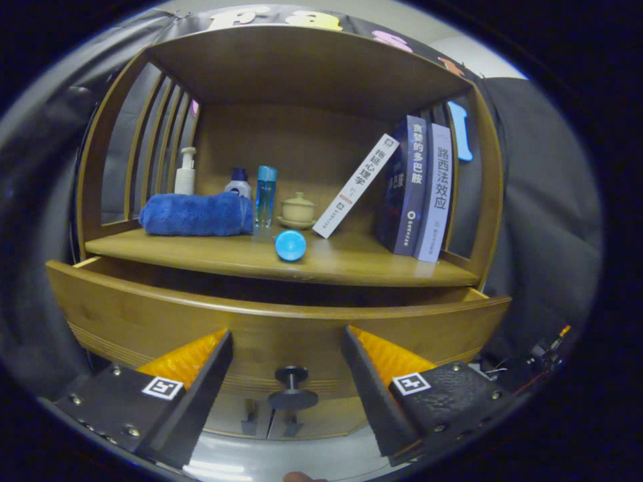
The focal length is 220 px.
When you look at this photo, can you tell me which of the two, the spot at pixel [296, 104] or the white book at pixel [355, 186], is positioned farther away from the camera that took it? I think the spot at pixel [296, 104].
Could you estimate how far the white pump bottle at pixel [185, 173] is from the camera (centimetres)? No need to be exact. I'd estimate 37 cm.
which of the spot at pixel [134, 353] and the spot at pixel [439, 173] does the camera see from farther away The farther one is the spot at pixel [439, 173].
How far apart, point to point, are the white pump bottle at pixel [185, 173] and the white book at pixel [355, 186] (centimetres)? No need to be exact. Straight line: 34 cm.
Which sits further from the lens, the spot at pixel [228, 337] or the spot at pixel [274, 158]? The spot at pixel [274, 158] is the farther one.
